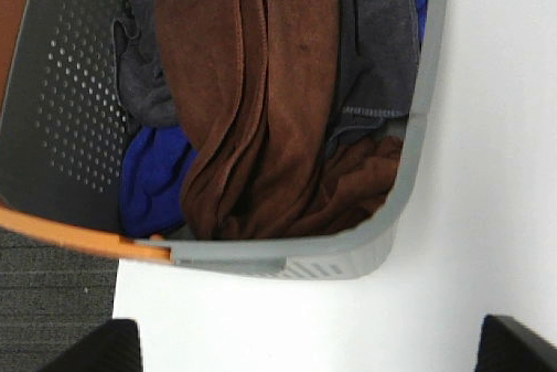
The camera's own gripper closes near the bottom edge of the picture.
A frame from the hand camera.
Work out how far the grey basket @ (399, 182) is from the camera's viewpoint. (in cm) No need to be exact. Write numbers in words.
Answer: Twenty-seven centimetres.
aim check on the grey basket @ (399, 182), tolerance 3 centimetres
Reply YES or NO.
Answer: NO.
